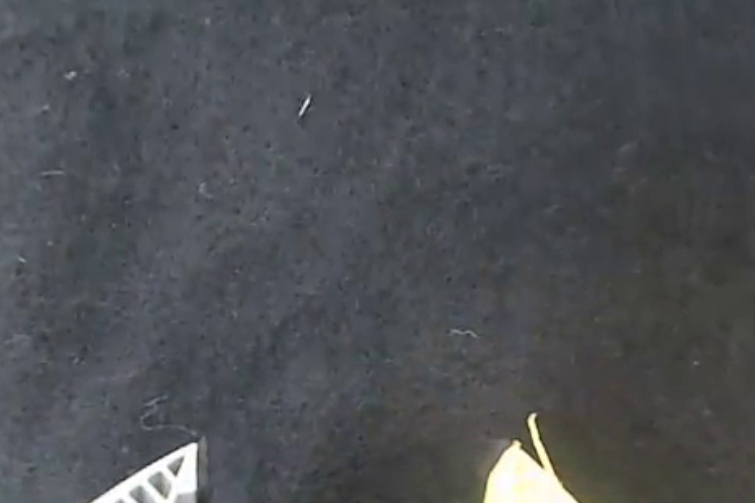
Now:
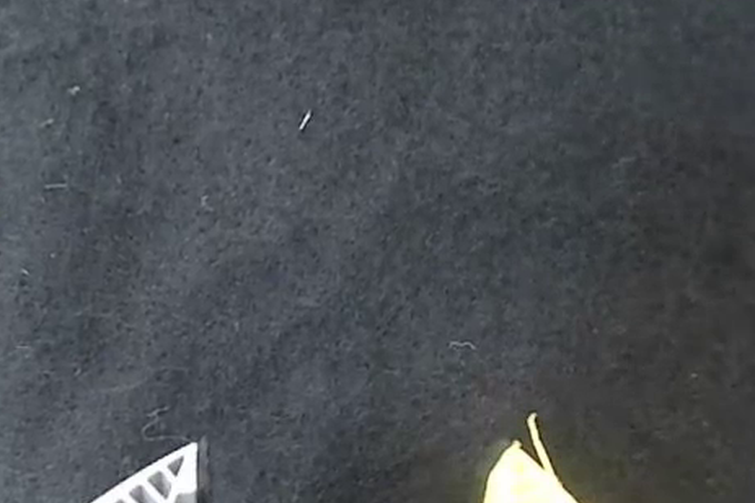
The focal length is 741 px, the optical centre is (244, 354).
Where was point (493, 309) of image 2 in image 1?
[494, 297]
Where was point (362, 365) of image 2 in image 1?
[362, 353]
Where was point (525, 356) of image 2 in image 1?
[527, 345]
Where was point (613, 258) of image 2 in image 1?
[616, 246]
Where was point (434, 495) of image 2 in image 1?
[434, 485]
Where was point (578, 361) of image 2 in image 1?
[579, 350]
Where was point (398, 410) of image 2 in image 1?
[398, 399]
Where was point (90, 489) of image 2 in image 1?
[88, 478]
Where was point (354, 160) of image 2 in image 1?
[354, 147]
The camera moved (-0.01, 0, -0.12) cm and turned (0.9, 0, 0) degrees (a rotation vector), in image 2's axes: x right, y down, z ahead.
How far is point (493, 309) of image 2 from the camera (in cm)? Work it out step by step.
Match in image 1: (494, 297)
Lens distortion: small
Corrected for the turn = (494, 297) rotated by (-0.9, 0, 0) degrees = (494, 309)
Parallax in x = 494 − 493 = 1 px, too small to triangulate
Depth by eye ≈ 14.0 cm
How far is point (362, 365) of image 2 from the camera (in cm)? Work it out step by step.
Match in image 1: (362, 353)
Lens distortion: small
Corrected for the turn = (362, 353) rotated by (-0.9, 0, 0) degrees = (362, 365)
Parallax in x = 362 − 362 = 0 px, too small to triangulate
Depth by eye ≈ 14.1 cm
